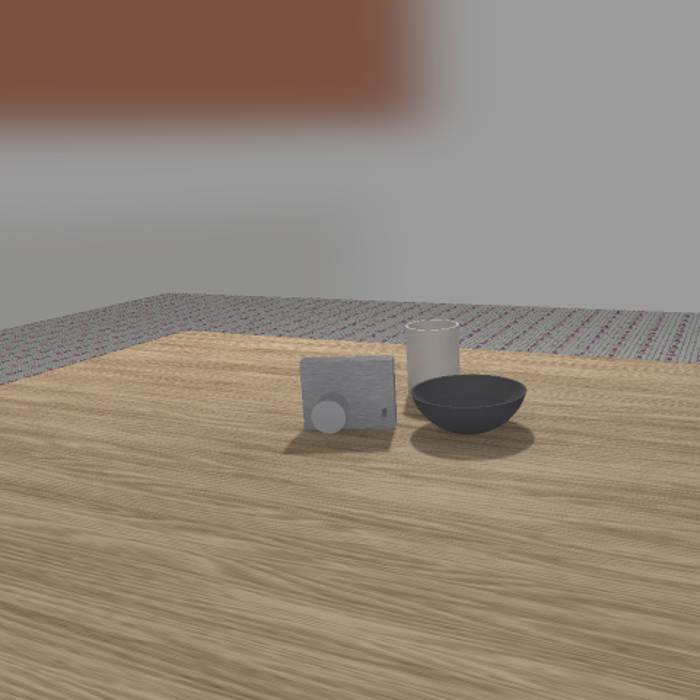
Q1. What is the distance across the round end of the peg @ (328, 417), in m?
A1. 0.041 metres

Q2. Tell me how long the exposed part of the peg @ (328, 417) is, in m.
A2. 0.034 metres

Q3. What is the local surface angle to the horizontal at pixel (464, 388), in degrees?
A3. 60°

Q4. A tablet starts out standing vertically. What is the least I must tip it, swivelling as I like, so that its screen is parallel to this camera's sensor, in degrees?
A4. 13°

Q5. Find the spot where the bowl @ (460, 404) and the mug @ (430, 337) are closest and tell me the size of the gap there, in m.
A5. 0.041 metres

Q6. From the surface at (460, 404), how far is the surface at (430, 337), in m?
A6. 0.103 metres

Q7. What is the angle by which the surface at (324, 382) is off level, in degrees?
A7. 90°

